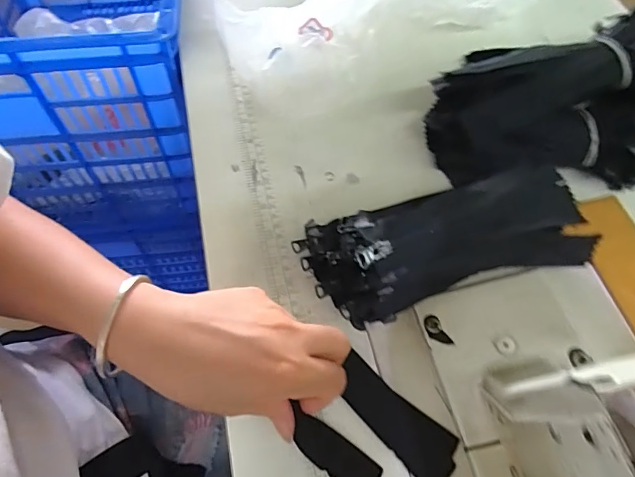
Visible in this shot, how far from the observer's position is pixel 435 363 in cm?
33.3

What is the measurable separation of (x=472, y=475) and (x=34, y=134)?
1.921ft

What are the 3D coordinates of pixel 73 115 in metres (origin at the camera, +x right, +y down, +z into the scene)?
(-0.306, -0.153, 0.505)

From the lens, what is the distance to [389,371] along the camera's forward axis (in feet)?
1.116

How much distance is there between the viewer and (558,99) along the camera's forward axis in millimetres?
372

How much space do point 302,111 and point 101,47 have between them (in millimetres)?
220

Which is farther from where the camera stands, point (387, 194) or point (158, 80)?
point (158, 80)

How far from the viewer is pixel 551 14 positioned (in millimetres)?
541

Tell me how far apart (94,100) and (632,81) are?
54.1 cm

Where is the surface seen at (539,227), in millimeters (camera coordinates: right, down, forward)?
(160, -10, 333)

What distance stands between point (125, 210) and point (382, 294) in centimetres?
57.1

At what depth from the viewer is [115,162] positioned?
1.959 ft

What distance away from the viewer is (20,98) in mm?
465

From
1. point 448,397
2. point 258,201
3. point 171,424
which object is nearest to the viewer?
point 448,397

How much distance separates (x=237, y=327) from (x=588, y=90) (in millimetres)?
340

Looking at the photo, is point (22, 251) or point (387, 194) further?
point (387, 194)

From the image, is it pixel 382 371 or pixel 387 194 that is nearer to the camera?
pixel 382 371

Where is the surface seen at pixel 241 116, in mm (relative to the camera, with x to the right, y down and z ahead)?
(-80, -127, 436)

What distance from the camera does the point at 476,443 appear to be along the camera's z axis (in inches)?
12.13

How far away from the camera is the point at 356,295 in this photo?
0.338 m

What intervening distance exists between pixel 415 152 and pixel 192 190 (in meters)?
0.400

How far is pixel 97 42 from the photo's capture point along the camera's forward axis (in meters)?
0.409

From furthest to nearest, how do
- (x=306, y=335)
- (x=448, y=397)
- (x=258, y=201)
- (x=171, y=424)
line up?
(x=171, y=424) → (x=258, y=201) → (x=448, y=397) → (x=306, y=335)
